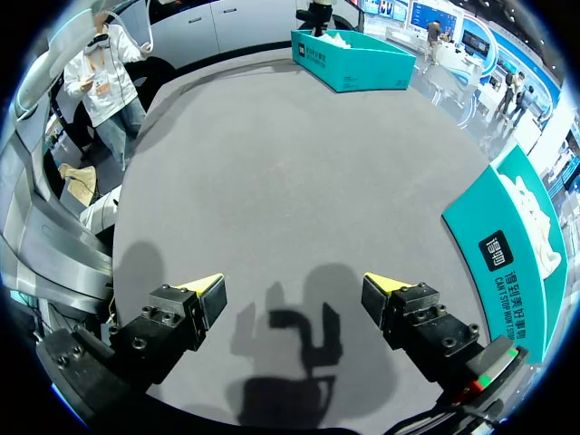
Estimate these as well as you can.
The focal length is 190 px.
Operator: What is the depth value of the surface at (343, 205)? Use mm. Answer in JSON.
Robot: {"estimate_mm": 284}
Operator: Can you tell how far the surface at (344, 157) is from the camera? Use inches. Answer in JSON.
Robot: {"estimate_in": 13}
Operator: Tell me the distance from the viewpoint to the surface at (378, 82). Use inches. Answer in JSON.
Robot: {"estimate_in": 18}
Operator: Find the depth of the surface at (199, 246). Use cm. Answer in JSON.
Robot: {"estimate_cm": 26}
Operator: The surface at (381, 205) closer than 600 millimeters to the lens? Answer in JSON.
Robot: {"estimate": true}
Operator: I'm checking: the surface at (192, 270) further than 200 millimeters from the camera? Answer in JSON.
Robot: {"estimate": true}
